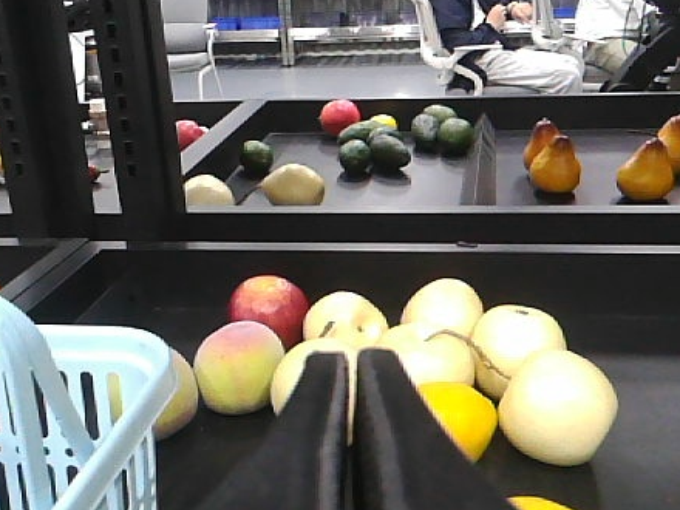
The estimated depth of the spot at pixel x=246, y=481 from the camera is 3 inches.
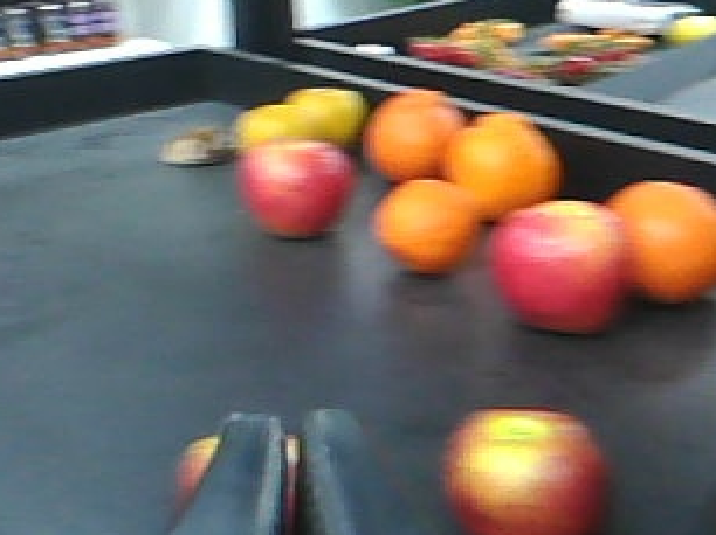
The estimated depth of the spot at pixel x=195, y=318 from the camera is 34 inches.
